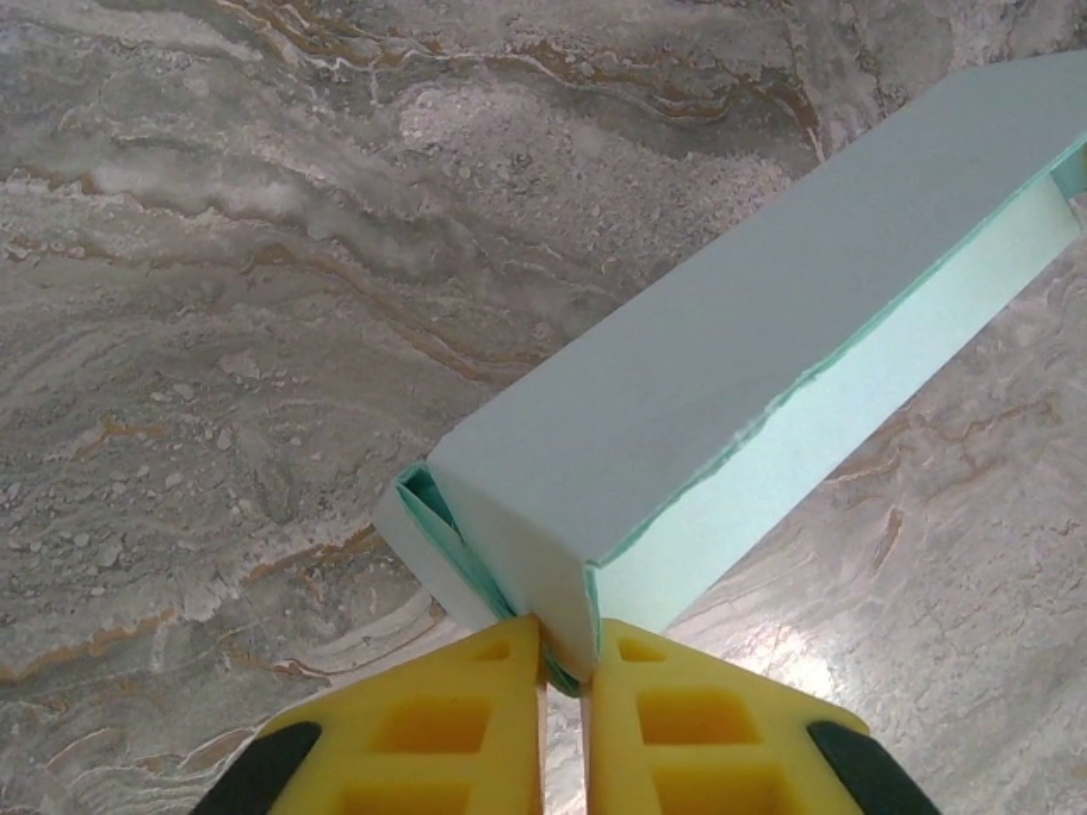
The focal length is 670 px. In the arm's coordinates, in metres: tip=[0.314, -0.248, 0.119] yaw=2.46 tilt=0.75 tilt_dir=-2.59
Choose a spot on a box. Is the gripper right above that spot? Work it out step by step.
Box: at (714, 374)
Where the gripper would land: (452, 619)
Error right in the image ~ 0.015 m
Error up in the image ~ 0.038 m
Image right, in the arm's axes = (cos(yaw), sin(yaw)) = (cos(2.46), sin(2.46)) = (-0.777, 0.630)
Image up, in the arm's axes = (-sin(yaw), cos(yaw)) = (-0.630, -0.777)
Move = error right * image right + error up * image up = 0.015 * (-0.777, 0.630) + 0.038 * (-0.630, -0.777) = (-0.036, -0.020) m
Goal = tip + move = (0.314, -0.248) + (-0.036, -0.020) = (0.278, -0.268) m
Distance to move = sqrt((-0.036)**2 + (-0.020)**2) = 0.041 m
Lined up (within 0.02 m)? 0.041 >= 0.02, so no
